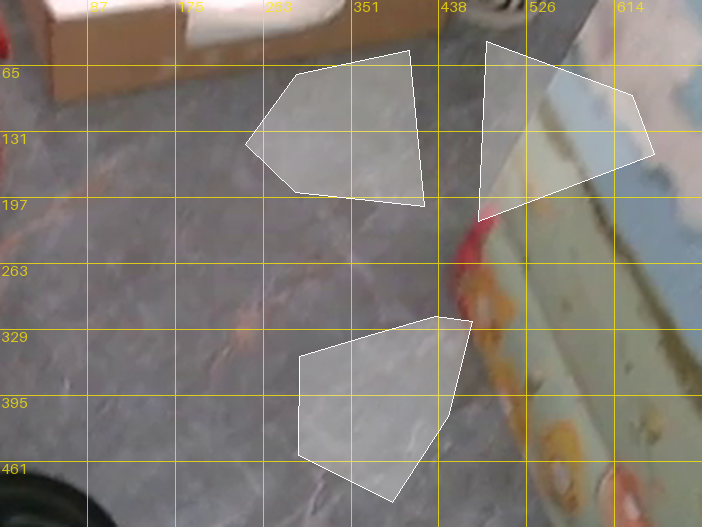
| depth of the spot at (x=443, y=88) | 53.4 cm. |
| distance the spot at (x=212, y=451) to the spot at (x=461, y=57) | 25.3 cm. |
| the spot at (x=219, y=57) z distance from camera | 49.7 cm. |
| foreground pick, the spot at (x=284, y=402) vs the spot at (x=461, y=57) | The spot at (x=284, y=402). |
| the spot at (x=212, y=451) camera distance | 40.5 cm. |
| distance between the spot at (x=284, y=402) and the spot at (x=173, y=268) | 7.9 cm. |
